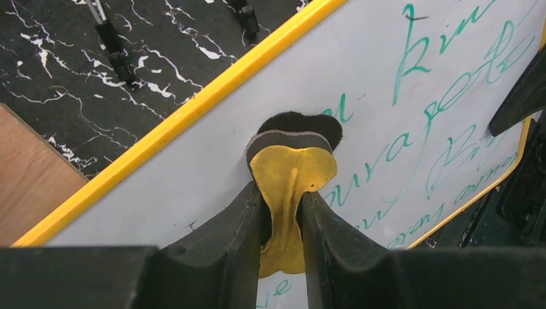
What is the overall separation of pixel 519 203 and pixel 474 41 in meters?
0.315

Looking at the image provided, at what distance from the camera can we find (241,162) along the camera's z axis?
0.467 feet

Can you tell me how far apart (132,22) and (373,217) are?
1.145 feet

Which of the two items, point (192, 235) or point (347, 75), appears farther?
point (347, 75)

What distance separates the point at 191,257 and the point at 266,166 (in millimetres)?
63

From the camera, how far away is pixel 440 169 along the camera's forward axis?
232 mm

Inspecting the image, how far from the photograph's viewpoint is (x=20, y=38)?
381 mm

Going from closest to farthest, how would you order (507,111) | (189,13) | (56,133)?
(507,111)
(56,133)
(189,13)

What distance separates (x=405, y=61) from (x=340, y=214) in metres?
0.106

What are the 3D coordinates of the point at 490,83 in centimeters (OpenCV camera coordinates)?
(12.7, -4.1, 18.5)

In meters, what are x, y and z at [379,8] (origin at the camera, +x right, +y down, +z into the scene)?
(0.039, -0.054, 0.118)

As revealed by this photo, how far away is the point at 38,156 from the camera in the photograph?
349 millimetres

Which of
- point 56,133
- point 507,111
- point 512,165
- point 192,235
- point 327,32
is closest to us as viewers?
point 192,235

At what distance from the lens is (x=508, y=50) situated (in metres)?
0.172

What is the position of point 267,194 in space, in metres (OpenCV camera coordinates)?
(-0.002, 0.016, 0.132)

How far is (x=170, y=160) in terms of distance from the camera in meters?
0.126

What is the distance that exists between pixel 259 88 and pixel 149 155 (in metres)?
0.046

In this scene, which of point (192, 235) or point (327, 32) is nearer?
point (192, 235)

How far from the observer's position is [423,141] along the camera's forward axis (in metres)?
0.195

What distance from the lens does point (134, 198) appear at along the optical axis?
0.131 meters

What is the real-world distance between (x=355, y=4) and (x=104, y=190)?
11.2 cm

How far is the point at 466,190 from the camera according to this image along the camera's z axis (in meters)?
0.285
